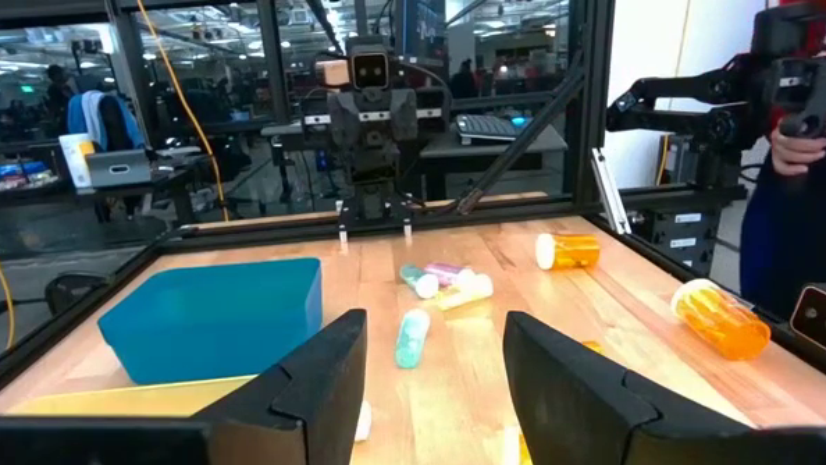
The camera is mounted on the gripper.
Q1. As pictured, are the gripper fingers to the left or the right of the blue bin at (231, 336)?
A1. right

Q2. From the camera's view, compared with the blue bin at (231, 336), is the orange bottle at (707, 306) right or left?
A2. right

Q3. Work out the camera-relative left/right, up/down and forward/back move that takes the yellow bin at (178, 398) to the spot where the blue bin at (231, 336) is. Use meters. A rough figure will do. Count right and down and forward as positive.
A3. [+0.00, -0.03, +0.09]

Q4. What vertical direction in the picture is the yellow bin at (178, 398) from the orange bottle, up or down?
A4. down

